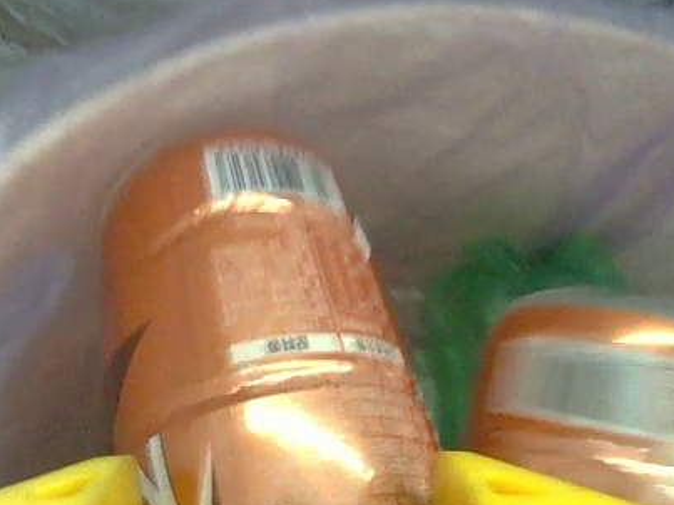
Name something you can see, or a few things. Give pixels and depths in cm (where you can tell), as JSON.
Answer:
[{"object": "green bottle", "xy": [489, 296]}, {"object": "orange bottle", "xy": [246, 345], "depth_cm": 9.9}]

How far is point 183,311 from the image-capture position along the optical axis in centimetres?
10.4

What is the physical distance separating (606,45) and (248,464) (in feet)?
0.405

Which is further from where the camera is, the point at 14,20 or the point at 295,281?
the point at 14,20

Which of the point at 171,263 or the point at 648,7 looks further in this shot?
the point at 648,7

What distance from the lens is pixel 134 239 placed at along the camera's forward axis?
118 mm

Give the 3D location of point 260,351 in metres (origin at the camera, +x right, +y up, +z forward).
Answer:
(-0.012, -0.015, 0.098)

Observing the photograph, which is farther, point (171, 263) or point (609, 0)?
point (609, 0)

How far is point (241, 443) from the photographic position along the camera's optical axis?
0.091 metres

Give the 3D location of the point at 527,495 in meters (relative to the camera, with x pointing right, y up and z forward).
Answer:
(0.022, -0.028, 0.079)

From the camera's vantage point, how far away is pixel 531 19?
0.150 m

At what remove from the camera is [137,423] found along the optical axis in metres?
0.099

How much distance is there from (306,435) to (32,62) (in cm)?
46.6

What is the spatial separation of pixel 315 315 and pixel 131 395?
32 millimetres

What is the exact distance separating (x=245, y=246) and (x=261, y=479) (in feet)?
0.126

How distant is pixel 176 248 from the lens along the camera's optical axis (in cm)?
11.1

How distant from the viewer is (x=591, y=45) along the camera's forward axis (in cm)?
15.5

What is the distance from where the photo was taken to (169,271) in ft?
0.358
